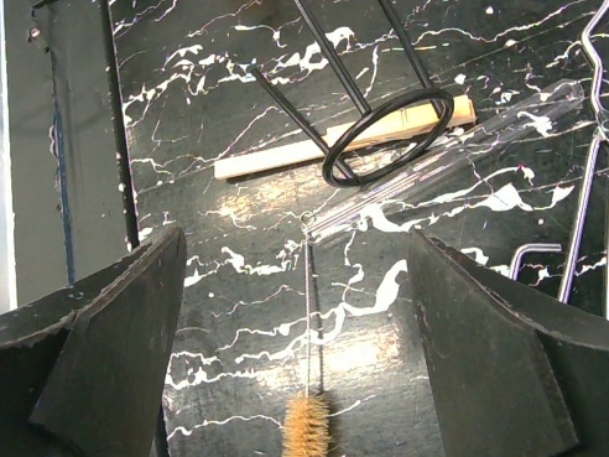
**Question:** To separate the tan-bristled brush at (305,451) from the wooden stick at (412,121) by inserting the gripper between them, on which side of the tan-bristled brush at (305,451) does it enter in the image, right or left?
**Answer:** Right.

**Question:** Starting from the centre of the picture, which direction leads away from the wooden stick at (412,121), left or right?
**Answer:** Left.

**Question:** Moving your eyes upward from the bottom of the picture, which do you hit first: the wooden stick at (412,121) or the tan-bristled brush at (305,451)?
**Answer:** The tan-bristled brush.

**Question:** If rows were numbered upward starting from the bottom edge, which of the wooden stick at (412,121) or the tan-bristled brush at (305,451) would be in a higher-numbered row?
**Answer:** The wooden stick.

